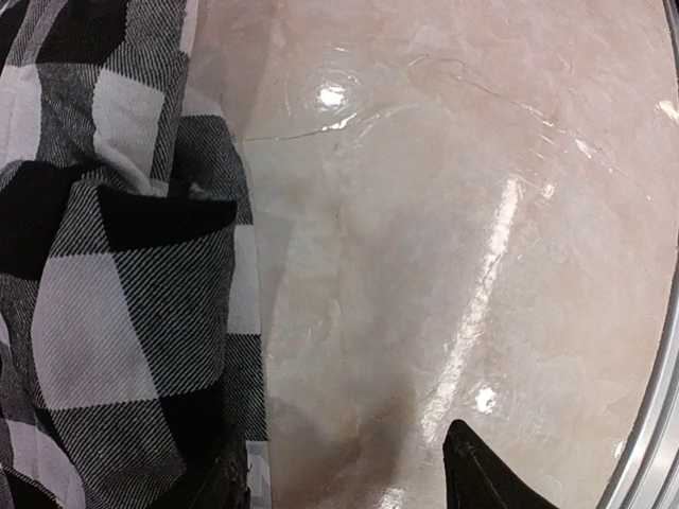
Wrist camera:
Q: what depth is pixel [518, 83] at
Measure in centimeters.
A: Around 13.4 centimeters.
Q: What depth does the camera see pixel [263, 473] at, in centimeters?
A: Around 11.2 centimeters.
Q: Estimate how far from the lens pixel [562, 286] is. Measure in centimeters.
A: Around 12.4 centimeters.
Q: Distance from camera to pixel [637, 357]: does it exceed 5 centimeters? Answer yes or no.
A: Yes.
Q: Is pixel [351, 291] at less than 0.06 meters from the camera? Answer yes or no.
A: No.
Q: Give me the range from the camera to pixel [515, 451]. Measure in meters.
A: Around 0.115 meters.
